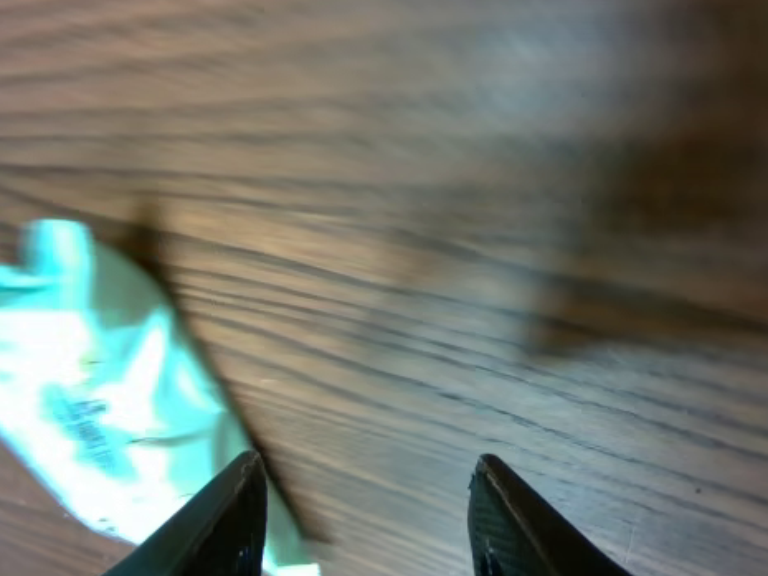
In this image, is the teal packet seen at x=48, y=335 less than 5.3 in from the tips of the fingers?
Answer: Yes
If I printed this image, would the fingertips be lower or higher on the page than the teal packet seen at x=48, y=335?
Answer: Lower
